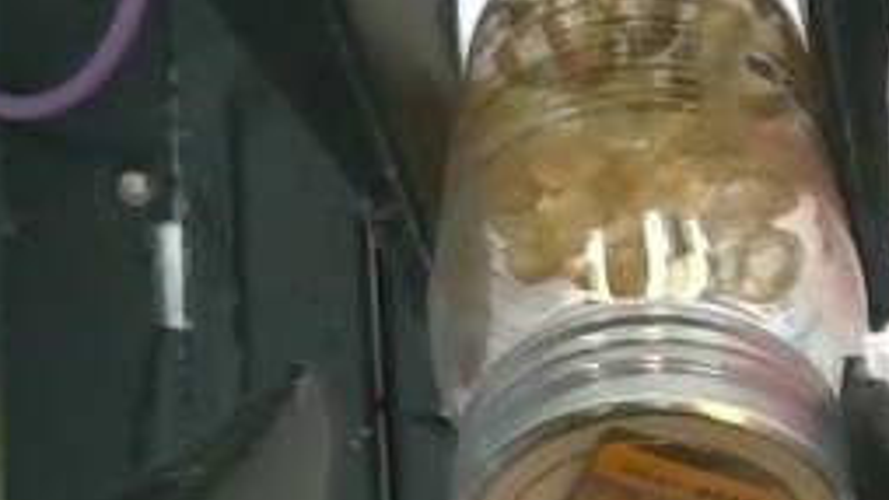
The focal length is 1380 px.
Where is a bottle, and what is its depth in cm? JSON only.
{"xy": [645, 281], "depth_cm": 13.4}
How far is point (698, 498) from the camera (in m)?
0.127
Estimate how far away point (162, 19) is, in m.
0.470
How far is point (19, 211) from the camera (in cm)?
46.4
